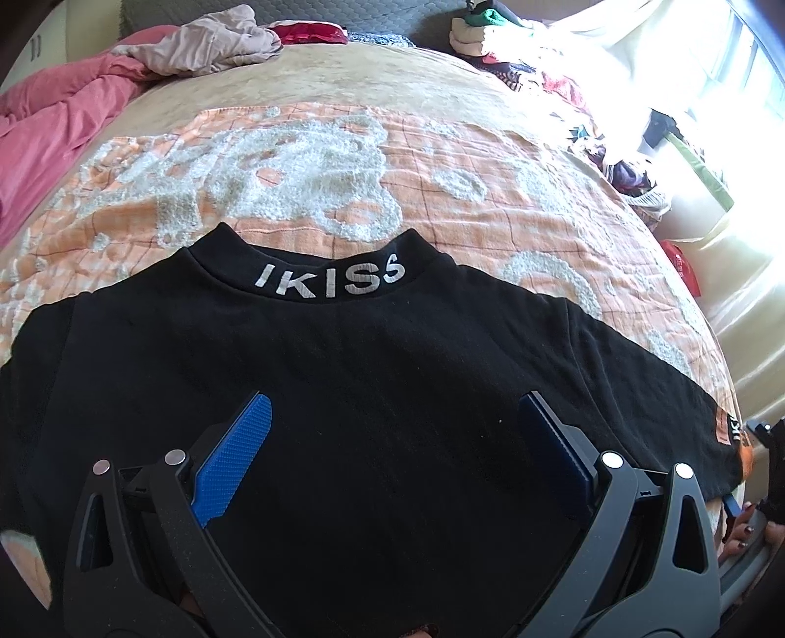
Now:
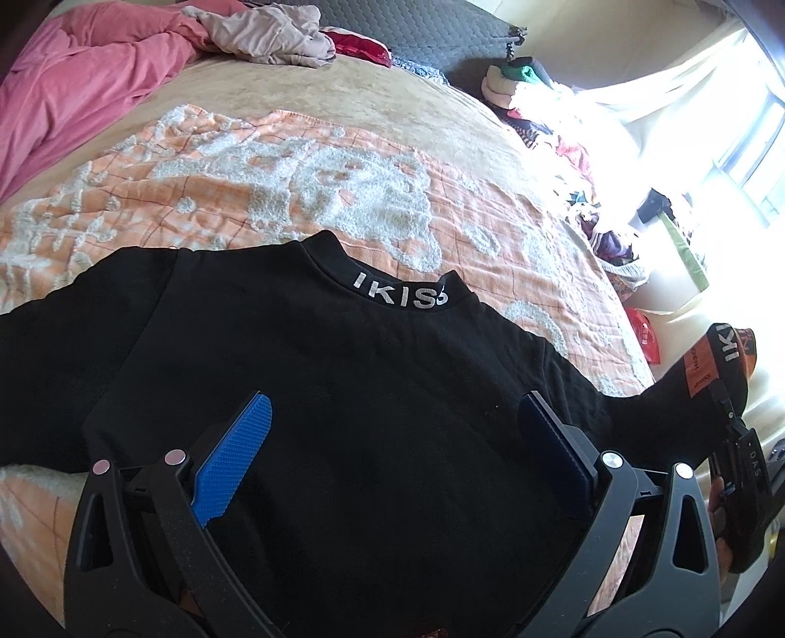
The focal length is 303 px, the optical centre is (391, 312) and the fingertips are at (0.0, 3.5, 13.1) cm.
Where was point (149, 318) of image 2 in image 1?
[56, 376]
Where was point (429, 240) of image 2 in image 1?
[381, 199]
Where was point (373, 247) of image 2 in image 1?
[298, 226]
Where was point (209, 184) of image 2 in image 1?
[113, 212]
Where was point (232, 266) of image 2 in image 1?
[122, 298]
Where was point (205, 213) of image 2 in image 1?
[115, 244]
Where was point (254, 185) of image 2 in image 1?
[157, 197]
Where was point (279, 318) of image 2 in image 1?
[163, 350]
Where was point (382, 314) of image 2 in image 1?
[294, 316]
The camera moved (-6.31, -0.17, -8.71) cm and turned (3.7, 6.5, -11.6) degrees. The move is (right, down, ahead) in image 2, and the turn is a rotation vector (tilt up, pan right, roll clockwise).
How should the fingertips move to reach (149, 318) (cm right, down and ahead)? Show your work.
Same point in image 1: (56, 376)
Lens distortion: too large to triangulate
Estimated depth ≈ 15.6 cm
Right of the camera ≈ -16.3 cm
Down from the camera ≈ 0.4 cm
Offset = (right, down, depth) - fingertips = (-16.3, 0.4, 15.6) - (0.0, 3.5, 13.1) = (-16.3, -3.1, 2.5) cm
Between the fingers? no
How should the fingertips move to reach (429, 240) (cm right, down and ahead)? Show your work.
Same point in image 1: (381, 199)
Lens distortion: small
With the camera's turn undone = (381, 199) rotated by (-3.7, -6.5, 11.6) degrees = (368, 217)
Shift in x = 368 - 429 = -61 px
Pixels from centre = 368 - 391 = -23 px
Depth = (focal length · move right - pixels from centre · move ahead) / shift = (303 · (-6.31) - (-23) · (-8.71)) / (-61) = (-1911.93 - 200.33) / (-61) = -2112.26 / (-61) = 34.6 cm
Right of the camera ≈ 4.4 cm
Down from the camera ≈ -8.4 cm
Offset = (right, down, depth) - fingertips = (4.4, -8.4, 34.6) - (0.0, 3.5, 13.1) = (4.4, -11.9, 21.5) cm
Between the fingers? no
